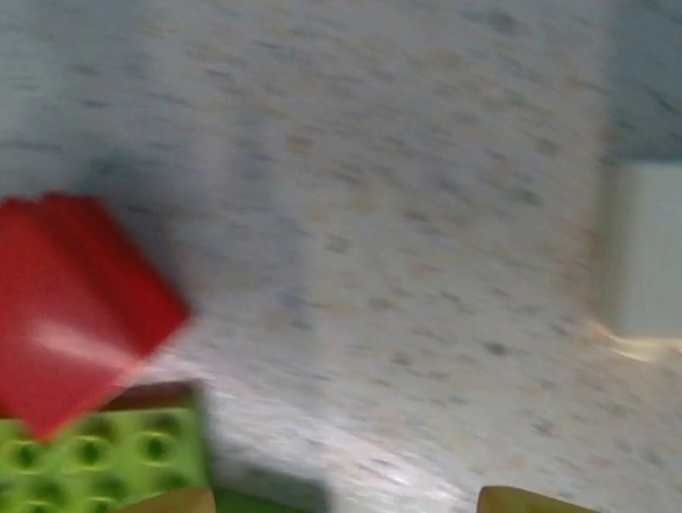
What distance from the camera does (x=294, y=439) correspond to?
0.153 m

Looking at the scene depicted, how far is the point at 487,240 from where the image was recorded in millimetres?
143

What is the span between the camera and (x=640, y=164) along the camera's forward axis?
0.126 meters

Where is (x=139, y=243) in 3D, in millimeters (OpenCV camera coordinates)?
(-49, -3, 146)

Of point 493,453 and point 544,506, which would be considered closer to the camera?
point 544,506

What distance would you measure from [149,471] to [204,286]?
47 mm

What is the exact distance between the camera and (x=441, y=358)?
14.8cm

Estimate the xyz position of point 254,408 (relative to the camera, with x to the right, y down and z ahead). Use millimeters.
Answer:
(-22, 38, 152)

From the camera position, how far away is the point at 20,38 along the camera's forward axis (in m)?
0.140

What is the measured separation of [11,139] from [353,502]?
123 mm

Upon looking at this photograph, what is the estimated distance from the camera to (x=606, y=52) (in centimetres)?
13.6

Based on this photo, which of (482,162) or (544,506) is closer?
(544,506)

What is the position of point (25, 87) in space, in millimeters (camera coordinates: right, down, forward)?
(-73, -39, 142)

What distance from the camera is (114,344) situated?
0.386 ft

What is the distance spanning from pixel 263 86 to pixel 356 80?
0.069 feet

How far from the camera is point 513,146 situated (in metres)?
0.139

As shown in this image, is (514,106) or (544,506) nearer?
(544,506)

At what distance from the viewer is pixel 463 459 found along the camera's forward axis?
0.152 meters

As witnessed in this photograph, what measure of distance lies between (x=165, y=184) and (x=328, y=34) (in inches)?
1.99
